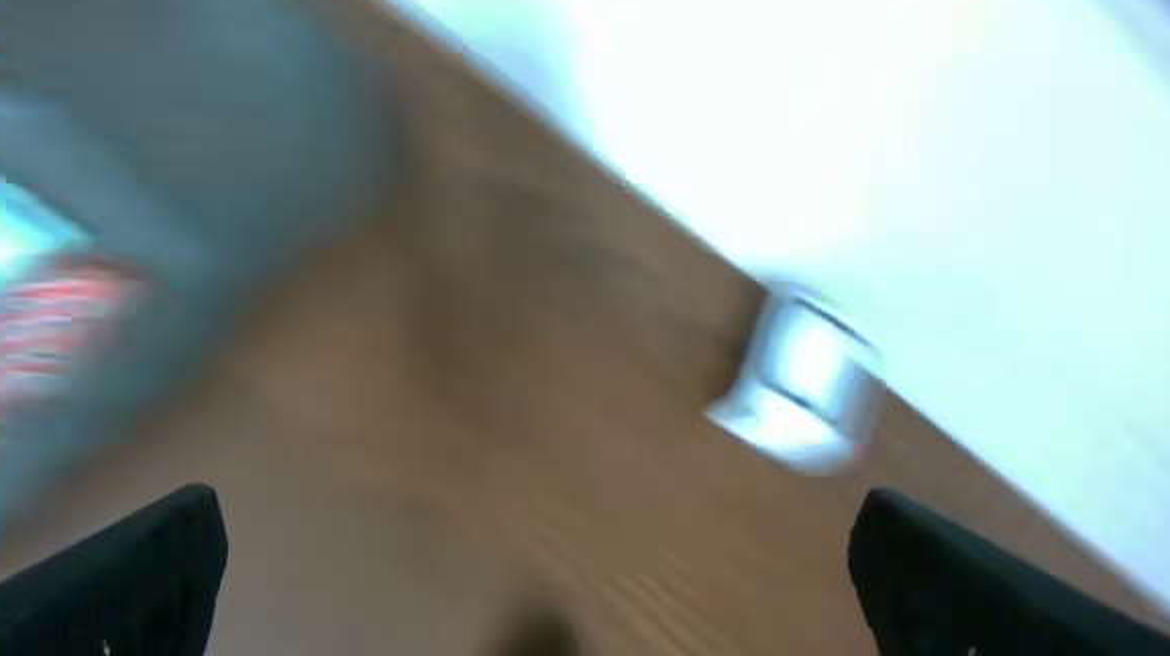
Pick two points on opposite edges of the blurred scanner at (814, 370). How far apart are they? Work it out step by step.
Actual size ≈ 13.7 cm
Edges: (772, 456), (840, 319)
Apparent size = √((840 − 772)² + (456 − 319)²) = 153 px
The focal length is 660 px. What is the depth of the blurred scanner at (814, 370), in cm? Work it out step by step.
Depth = focal length × actual size ÷ apparent size = 660 × 13.7 ÷ 153 = 59.1 cm
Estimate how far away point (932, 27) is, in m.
0.416
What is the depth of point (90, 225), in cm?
42.6
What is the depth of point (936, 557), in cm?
7.5
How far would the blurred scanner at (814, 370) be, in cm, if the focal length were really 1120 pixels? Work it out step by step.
Depth = focal length × actual size ÷ apparent size = 1120 × 13.7 ÷ 153 = 100.3 cm
